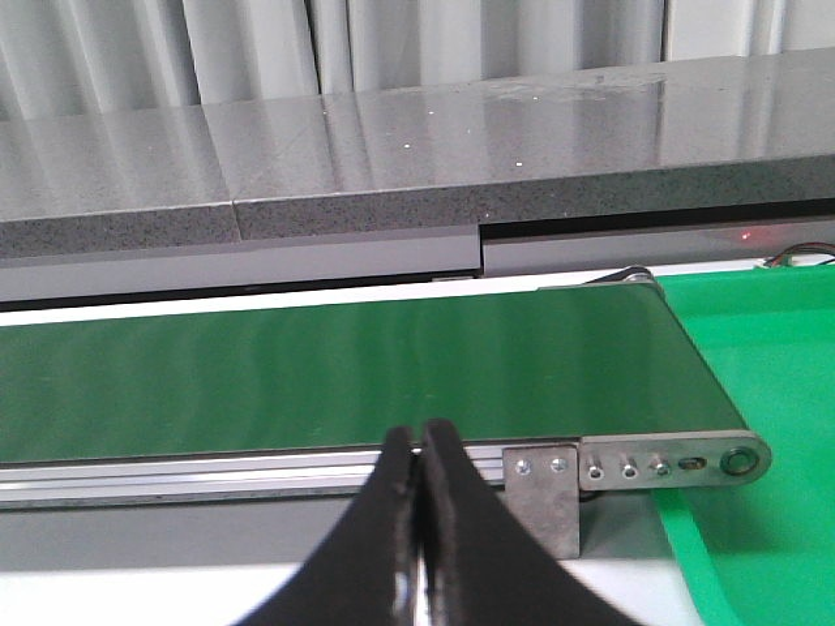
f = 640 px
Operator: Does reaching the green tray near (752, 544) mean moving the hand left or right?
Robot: Right
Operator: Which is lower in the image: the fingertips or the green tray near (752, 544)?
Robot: The green tray near (752, 544)
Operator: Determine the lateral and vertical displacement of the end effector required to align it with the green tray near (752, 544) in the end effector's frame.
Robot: Right: 15.9 centimeters, down: 15.0 centimeters
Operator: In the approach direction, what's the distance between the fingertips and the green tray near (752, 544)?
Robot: 15.4 centimeters
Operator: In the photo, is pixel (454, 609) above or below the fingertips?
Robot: Below
